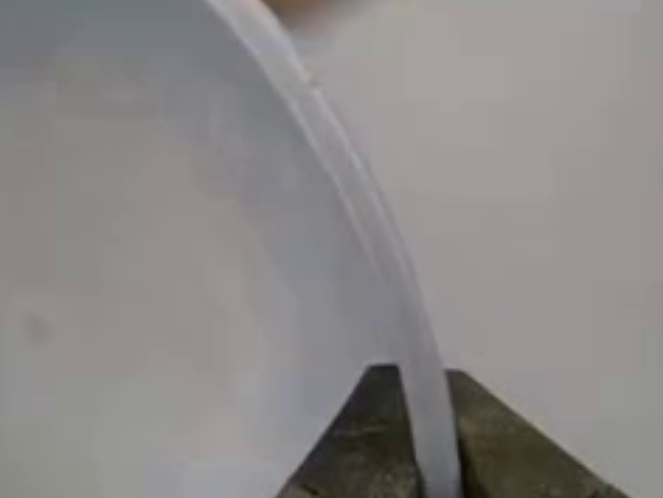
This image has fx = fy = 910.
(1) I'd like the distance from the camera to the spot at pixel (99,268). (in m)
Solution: 0.130 m
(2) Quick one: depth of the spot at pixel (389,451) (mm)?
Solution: 80 mm
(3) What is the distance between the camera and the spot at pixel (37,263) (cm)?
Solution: 13.3 cm
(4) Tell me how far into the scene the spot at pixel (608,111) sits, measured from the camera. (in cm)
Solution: 52.0 cm
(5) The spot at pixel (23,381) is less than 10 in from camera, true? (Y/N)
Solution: Y
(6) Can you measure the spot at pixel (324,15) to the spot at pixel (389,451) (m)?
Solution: 0.585 m
